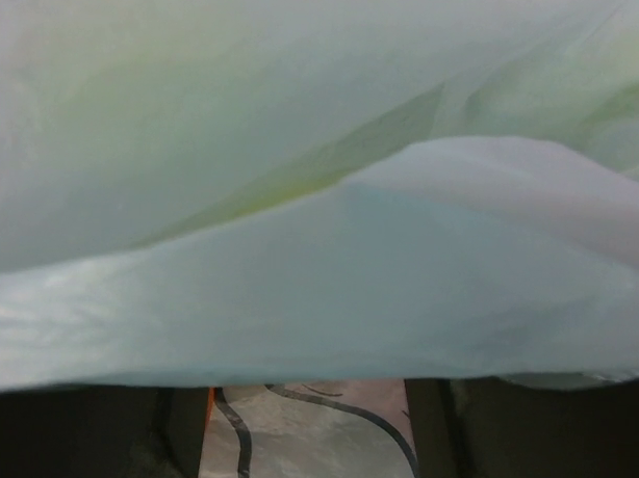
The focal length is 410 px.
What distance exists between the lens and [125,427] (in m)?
0.054

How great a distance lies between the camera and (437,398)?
7.3cm

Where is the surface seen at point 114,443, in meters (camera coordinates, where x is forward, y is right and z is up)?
(0.055, -0.028, -0.028)

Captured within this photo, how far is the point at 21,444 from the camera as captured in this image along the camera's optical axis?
0.039 metres

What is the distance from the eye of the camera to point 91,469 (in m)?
0.051

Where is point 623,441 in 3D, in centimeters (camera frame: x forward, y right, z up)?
(3.5, 2.6, -1.7)

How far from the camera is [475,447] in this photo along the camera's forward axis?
0.060 metres

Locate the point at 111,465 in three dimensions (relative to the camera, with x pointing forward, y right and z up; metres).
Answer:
(0.056, -0.029, -0.031)

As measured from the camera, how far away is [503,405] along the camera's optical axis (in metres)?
0.049

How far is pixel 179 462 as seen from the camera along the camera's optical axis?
0.244ft

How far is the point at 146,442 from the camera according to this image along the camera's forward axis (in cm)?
6.0

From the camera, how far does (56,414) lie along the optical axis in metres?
0.044

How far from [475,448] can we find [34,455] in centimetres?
5.6
